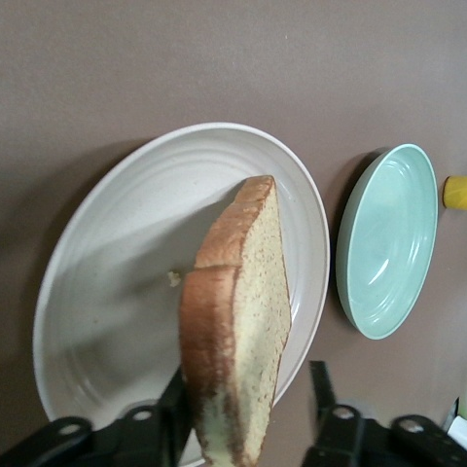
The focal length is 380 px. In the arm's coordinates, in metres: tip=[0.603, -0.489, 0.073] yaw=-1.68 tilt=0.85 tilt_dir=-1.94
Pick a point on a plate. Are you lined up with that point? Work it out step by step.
Plate: pixel (108, 252)
Where the gripper would land if lowered straight down: (253, 380)
Gap right in the picture ≈ -0.025 m
Gap up in the picture ≈ 0.051 m
Picture right, in the arm's axes = (cos(yaw), sin(yaw)) = (cos(-1.68), sin(-1.68)) = (-0.109, -0.994)
Picture up, in the arm's axes = (-sin(yaw), cos(yaw)) = (0.994, -0.109)
Move = gap right · picture right + gap up · picture up = -0.025 · (-0.109, -0.994) + 0.051 · (0.994, -0.109) = (0.053, 0.019) m
New position = tip + move = (0.603, -0.489) + (0.053, 0.019) = (0.656, -0.470) m
Distance to move = √(0.053² + 0.019²) = 0.056 m
Lined up (within 0.02 m)? 0.056 ≥ 0.02, so no
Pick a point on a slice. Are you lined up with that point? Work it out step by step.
Slice: pixel (241, 310)
Where the gripper would land if lowered straight down: (253, 380)
Gap right in the picture ≈ -0.015 m
Gap up in the picture ≈ 0.044 m
Picture right, in the arm's axes = (cos(yaw), sin(yaw)) = (cos(-1.68), sin(-1.68)) = (-0.109, -0.994)
Picture up, in the arm's axes = (-sin(yaw), cos(yaw)) = (0.994, -0.109)
Move = gap right · picture right + gap up · picture up = -0.015 · (-0.109, -0.994) + 0.044 · (0.994, -0.109) = (0.045, 0.010) m
New position = tip + move = (0.603, -0.489) + (0.045, 0.010) = (0.648, -0.479) m
Distance to move = √(0.045² + 0.010²) = 0.046 m
Lined up (within 0.02 m)? 0.046 ≥ 0.02, so no
